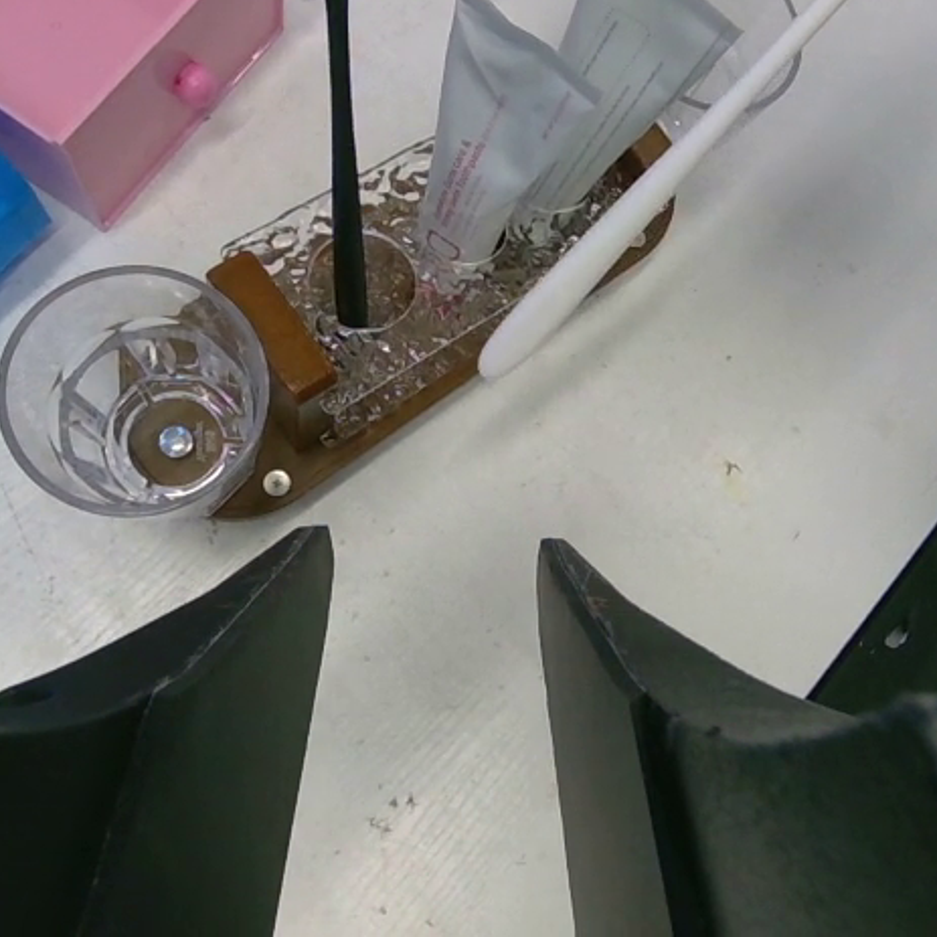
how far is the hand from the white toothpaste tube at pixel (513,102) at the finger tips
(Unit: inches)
About 5.8 in.
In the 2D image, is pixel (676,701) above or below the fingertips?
In the 2D image, pixel (676,701) is below the fingertips.
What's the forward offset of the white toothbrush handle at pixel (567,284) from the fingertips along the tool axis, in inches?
About 4.6 in, forward only.
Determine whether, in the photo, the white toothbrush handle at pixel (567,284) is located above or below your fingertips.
The white toothbrush handle at pixel (567,284) appears above the fingertips in the photo.
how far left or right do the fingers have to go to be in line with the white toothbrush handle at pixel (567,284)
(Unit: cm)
3.7 cm right, roughly.
